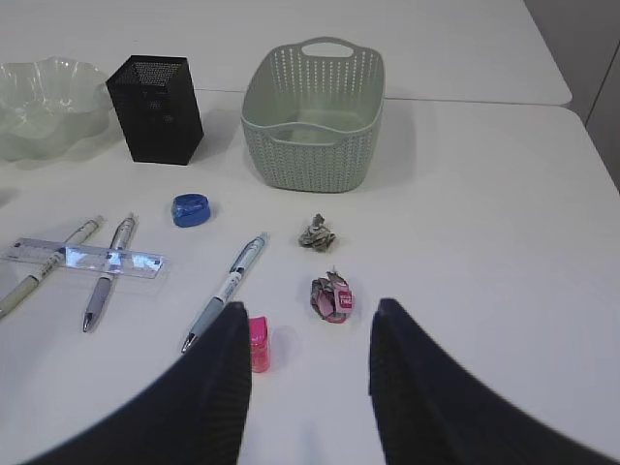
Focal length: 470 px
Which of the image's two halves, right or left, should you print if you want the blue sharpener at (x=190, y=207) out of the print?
right

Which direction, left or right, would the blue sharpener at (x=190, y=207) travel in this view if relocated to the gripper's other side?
right

